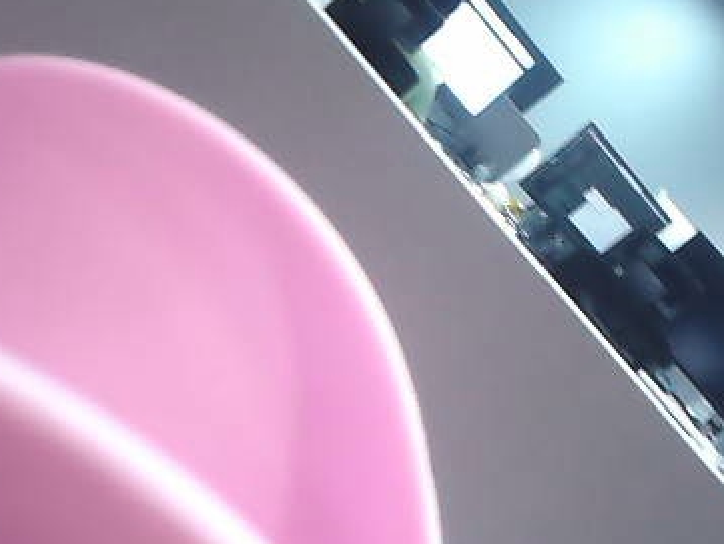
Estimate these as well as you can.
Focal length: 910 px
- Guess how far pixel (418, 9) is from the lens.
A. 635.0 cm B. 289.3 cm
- B. 289.3 cm
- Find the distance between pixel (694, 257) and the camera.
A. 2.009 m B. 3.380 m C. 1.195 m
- B. 3.380 m
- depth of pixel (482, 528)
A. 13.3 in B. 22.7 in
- B. 22.7 in
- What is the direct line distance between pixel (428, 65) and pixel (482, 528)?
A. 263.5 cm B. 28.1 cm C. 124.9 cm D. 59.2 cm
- A. 263.5 cm
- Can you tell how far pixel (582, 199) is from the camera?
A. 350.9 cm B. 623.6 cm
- A. 350.9 cm
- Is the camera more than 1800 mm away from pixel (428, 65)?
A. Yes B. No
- A. Yes
